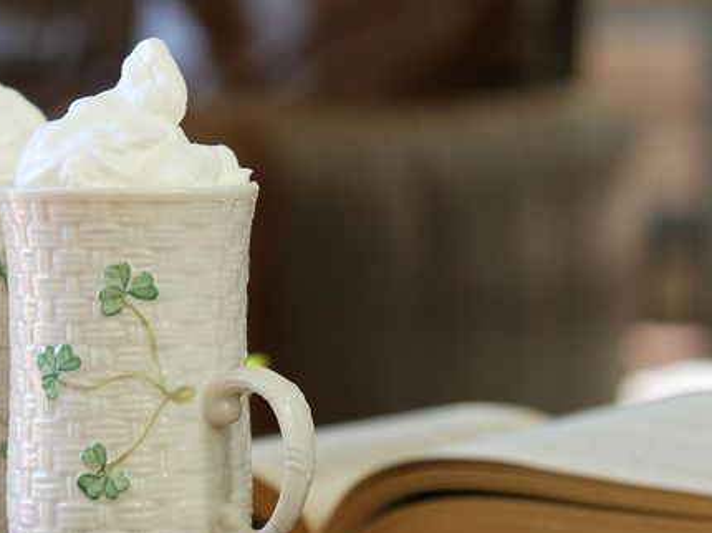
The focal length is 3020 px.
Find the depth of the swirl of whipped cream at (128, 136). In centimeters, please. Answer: Roughly 83.2 centimeters.
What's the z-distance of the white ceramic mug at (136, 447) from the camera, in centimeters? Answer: Roughly 83.7 centimeters.
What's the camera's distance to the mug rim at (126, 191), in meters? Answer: Roughly 0.825 meters.
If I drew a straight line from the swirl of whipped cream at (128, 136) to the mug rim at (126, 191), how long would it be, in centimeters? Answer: Roughly 1.7 centimeters.
